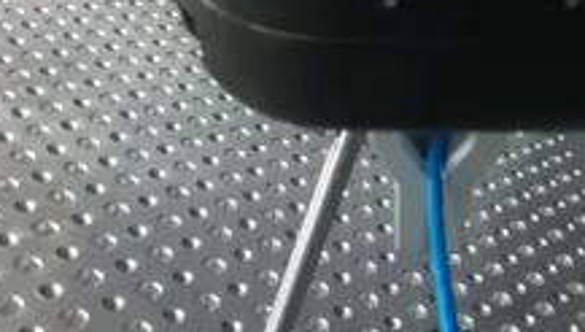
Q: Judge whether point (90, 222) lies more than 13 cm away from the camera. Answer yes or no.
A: yes
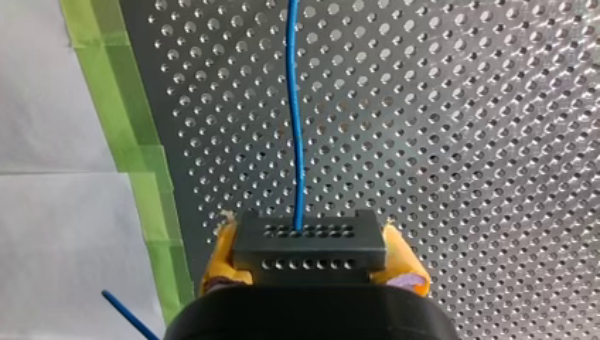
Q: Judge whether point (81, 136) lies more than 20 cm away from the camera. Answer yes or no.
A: yes
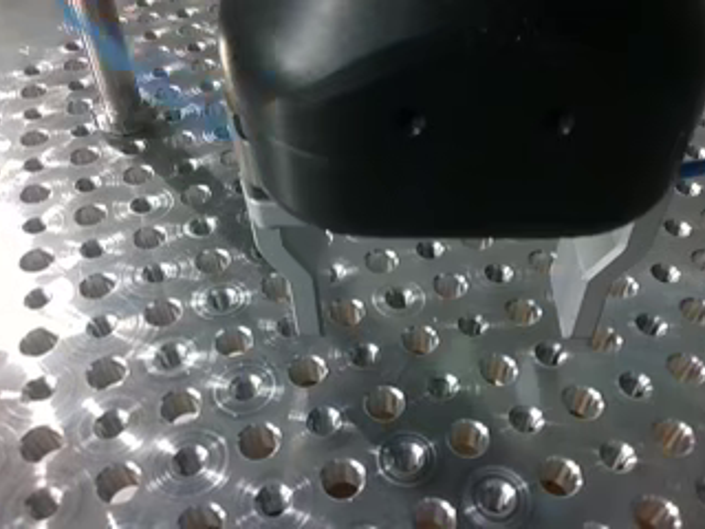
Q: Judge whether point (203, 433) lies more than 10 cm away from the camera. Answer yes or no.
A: yes
